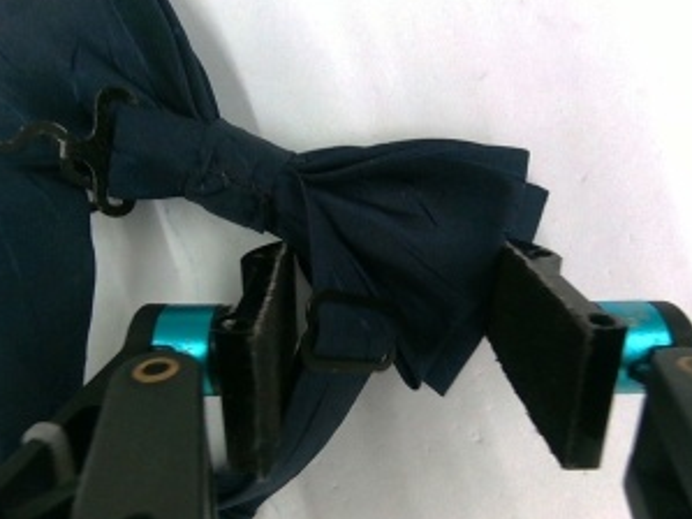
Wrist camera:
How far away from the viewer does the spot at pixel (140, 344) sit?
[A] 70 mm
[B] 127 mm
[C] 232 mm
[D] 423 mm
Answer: A
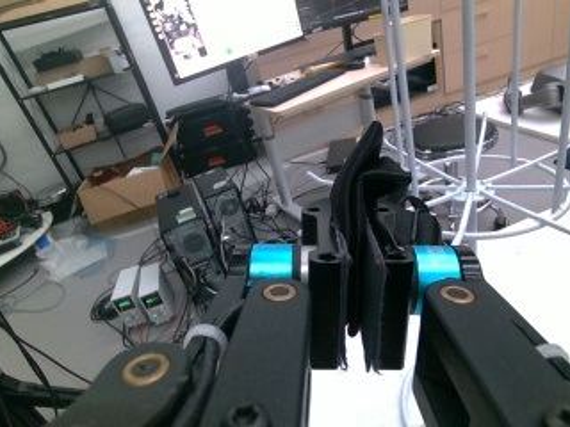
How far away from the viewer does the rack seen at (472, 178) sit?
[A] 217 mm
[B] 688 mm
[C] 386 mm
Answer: A
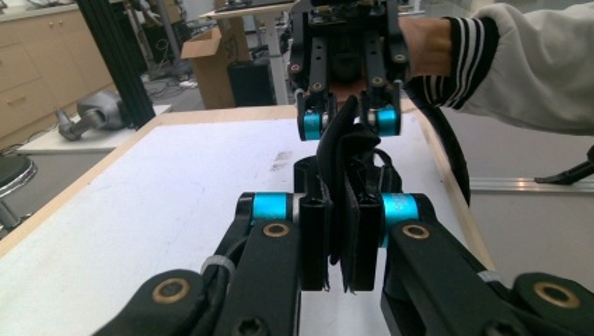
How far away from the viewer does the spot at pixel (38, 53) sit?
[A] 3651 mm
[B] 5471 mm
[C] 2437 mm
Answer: C
